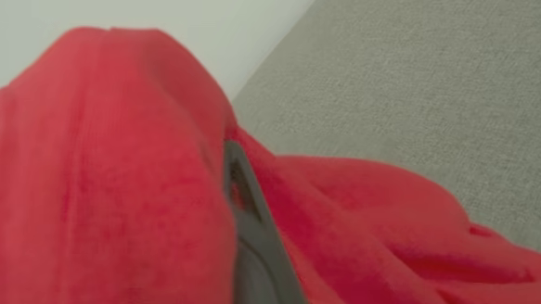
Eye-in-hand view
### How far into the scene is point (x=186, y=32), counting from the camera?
The estimated depth of point (x=186, y=32) from the camera is 21.0 inches.

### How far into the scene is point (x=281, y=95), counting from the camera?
The estimated depth of point (x=281, y=95) from the camera is 18.3 inches.

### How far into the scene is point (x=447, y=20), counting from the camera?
The estimated depth of point (x=447, y=20) from the camera is 15.6 inches.

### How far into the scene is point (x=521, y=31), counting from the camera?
The estimated depth of point (x=521, y=31) from the camera is 13.7 inches.

